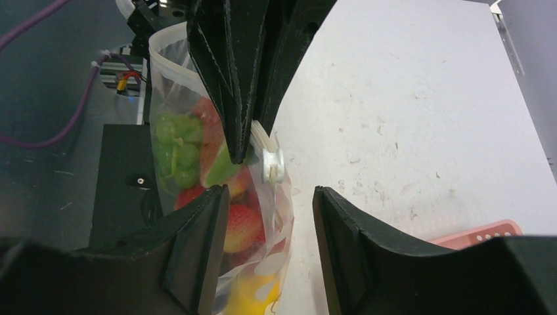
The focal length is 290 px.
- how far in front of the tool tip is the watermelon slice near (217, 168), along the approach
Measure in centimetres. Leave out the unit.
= 4
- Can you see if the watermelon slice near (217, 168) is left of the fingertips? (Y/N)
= Y.
